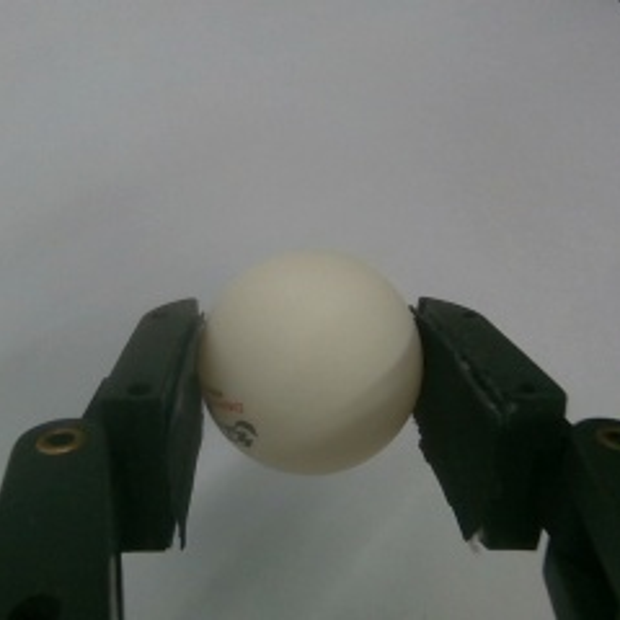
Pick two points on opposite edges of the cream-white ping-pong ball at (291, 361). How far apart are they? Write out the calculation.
Physical size ≈ 3.5 cm
Edges: (197, 361), (422, 361)
Size in pixels = 422 − 197 = 225 px
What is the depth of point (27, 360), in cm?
16.6
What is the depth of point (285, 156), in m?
0.24
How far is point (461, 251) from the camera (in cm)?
22.3
